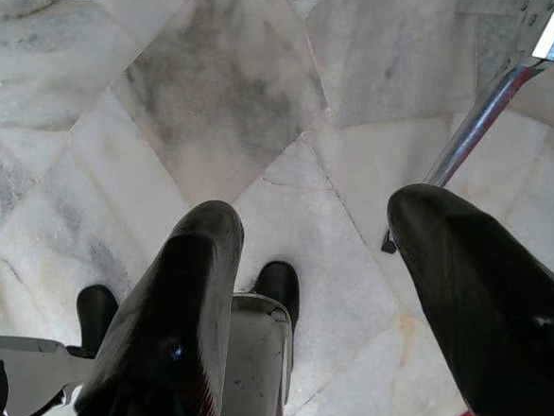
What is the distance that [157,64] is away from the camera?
67.1 centimetres

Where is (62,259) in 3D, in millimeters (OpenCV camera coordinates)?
(-382, 92, 679)

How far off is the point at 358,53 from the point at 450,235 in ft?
2.082

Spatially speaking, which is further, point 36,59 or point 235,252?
point 36,59

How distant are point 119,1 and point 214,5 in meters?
0.175

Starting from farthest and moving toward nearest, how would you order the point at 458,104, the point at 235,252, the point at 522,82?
the point at 458,104
the point at 522,82
the point at 235,252

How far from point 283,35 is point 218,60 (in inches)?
4.63

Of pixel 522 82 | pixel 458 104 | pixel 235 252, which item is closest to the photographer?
pixel 235 252

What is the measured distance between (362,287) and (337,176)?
0.616ft

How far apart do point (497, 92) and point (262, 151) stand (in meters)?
0.361

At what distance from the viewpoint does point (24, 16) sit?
699 millimetres

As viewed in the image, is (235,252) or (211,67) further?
(211,67)

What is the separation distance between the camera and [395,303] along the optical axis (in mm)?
630

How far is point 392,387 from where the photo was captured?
631 mm

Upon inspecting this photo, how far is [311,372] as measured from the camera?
25.29 inches

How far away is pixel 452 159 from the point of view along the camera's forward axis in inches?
19.12

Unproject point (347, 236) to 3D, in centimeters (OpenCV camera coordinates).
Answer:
(11.6, 4.8, 63.7)

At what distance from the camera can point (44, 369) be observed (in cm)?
40.2

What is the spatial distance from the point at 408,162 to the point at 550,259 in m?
0.270

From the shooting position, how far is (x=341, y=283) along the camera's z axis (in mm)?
637

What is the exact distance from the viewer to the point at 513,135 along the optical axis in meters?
0.621

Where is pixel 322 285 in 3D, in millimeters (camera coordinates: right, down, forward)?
(76, 128, 640)

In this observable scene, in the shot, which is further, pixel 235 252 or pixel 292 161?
pixel 292 161
